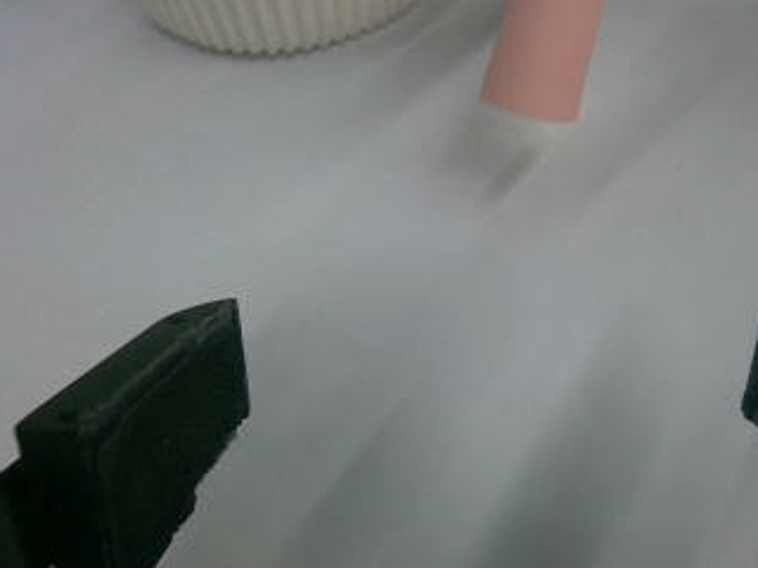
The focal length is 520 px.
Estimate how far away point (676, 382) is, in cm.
14.4
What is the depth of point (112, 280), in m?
0.155
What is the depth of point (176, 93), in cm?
20.5
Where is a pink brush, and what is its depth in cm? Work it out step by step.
Pixel: (538, 65)
Endpoints: (498, 42), (588, 64)
Span in pixels = sqrt((588 - 498)^2 + (64 - 42)^2) = 93 px
Physical span: about 2.7 cm
Depth = focal length * physical span / span in pixels = 520 * 2.7 / 93 = 15.1 cm
